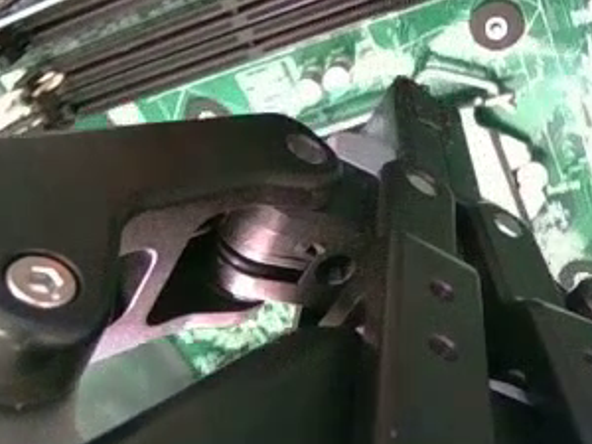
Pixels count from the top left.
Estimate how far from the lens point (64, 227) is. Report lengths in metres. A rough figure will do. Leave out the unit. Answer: 0.08
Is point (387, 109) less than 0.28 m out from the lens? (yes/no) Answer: yes
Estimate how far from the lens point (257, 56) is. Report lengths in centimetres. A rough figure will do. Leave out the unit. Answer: 18
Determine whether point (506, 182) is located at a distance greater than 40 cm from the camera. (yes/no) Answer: no
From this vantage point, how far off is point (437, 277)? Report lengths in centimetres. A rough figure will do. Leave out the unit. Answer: 9
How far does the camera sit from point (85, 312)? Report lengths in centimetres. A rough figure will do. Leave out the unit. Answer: 8
